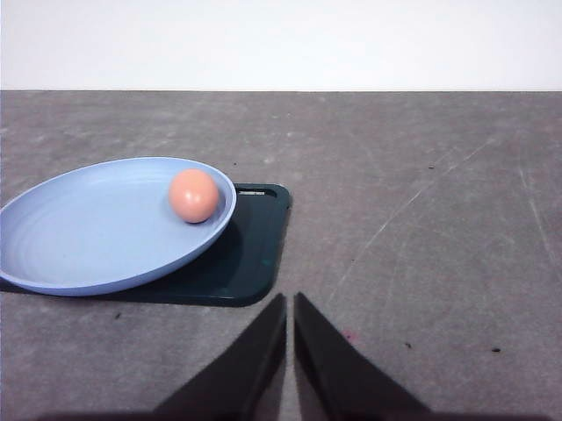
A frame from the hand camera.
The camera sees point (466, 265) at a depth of 0.31 m.
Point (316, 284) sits 0.30 m from the camera.
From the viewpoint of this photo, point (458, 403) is 0.22 m away.
